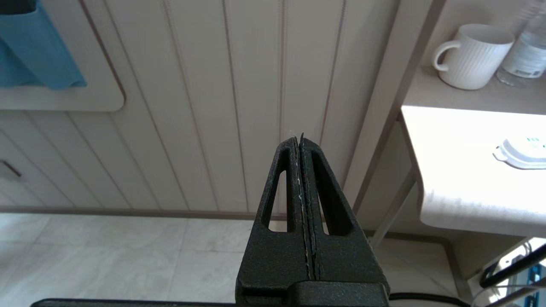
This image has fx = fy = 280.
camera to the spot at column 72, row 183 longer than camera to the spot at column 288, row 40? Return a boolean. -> true
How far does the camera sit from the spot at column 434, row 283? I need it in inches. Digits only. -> 39.6
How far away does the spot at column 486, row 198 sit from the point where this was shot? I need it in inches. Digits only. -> 15.1
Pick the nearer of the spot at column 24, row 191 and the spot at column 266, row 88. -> spot at column 266, row 88
